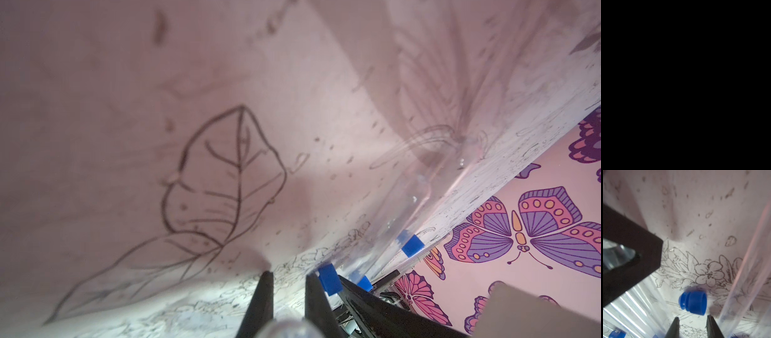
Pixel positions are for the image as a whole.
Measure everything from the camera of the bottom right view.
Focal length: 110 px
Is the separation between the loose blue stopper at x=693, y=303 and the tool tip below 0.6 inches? no
